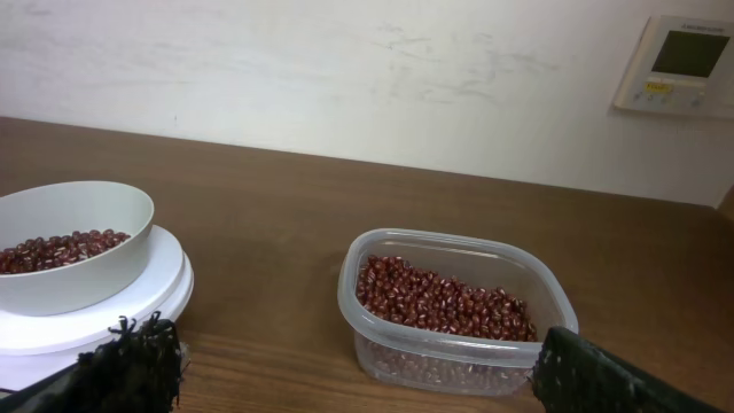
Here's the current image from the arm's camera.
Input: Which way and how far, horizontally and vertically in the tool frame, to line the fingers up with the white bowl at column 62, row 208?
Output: Go 252 millimetres left and 57 millimetres down.
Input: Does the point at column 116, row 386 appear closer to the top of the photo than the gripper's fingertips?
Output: No.
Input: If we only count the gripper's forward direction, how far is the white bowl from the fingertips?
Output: Close to 204 millimetres.
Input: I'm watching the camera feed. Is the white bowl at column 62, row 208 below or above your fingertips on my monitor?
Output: In the photo, the white bowl at column 62, row 208 is above the fingertips.
